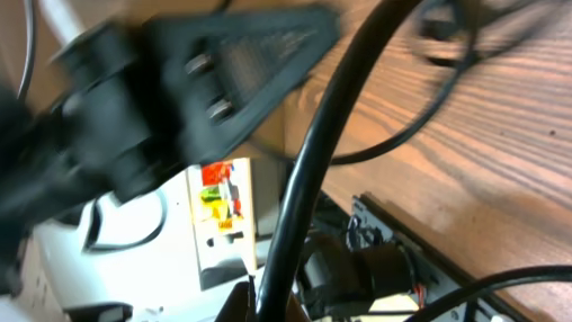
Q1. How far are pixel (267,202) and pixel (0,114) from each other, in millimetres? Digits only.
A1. 2287

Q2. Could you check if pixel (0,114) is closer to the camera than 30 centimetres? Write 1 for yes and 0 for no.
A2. 1

